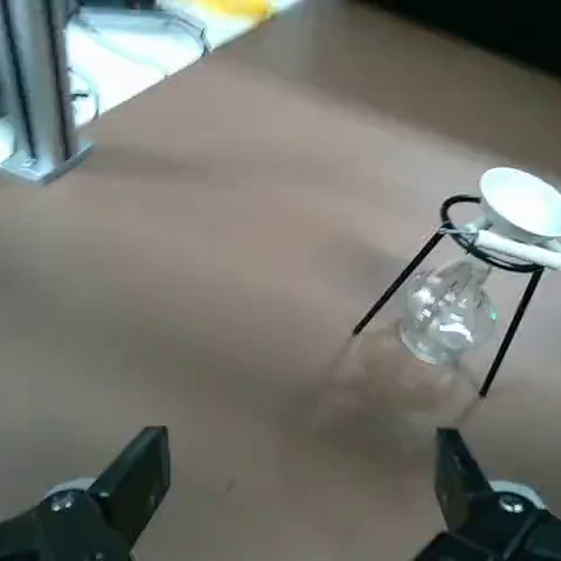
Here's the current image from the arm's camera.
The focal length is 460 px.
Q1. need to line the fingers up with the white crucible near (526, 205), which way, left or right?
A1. Right.

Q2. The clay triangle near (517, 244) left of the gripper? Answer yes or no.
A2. No.

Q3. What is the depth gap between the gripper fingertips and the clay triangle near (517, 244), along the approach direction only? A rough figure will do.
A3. 5 inches.

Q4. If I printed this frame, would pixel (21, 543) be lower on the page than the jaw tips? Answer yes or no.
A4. Yes.

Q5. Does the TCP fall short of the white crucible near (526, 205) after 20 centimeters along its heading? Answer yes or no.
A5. No.

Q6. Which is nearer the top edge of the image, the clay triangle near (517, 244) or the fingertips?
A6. The clay triangle near (517, 244).

